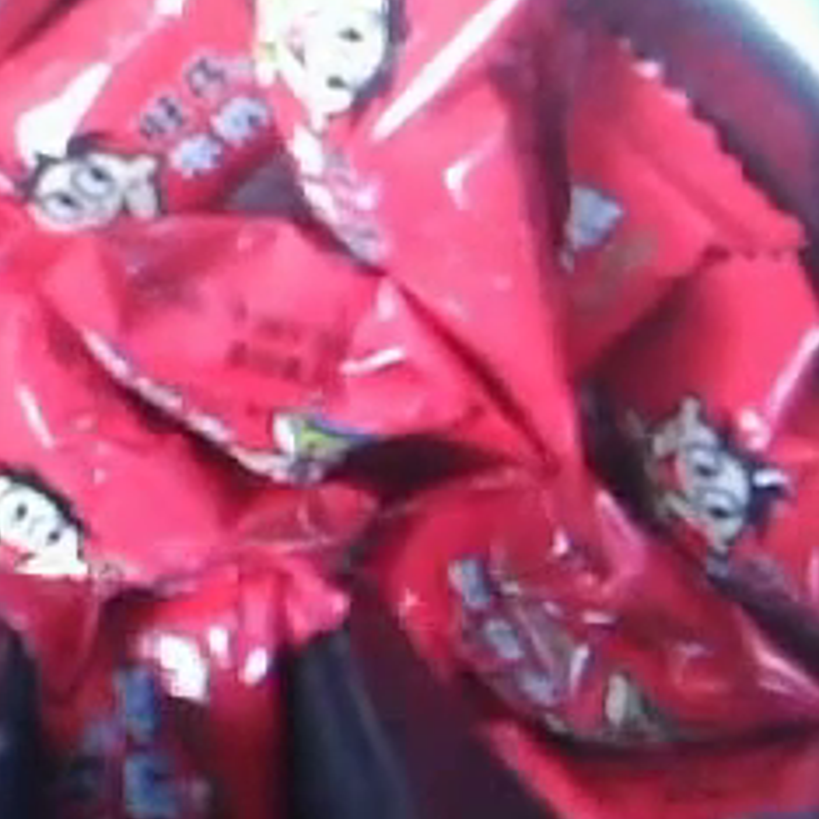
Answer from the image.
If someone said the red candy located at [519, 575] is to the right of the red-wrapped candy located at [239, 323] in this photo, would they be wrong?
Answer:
No
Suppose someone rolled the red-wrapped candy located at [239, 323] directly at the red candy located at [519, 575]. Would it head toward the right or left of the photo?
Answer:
Right
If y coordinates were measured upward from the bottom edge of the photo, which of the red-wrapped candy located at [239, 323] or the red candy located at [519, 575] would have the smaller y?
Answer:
The red candy
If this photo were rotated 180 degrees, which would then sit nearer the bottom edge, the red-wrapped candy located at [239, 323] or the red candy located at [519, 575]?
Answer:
The red-wrapped candy
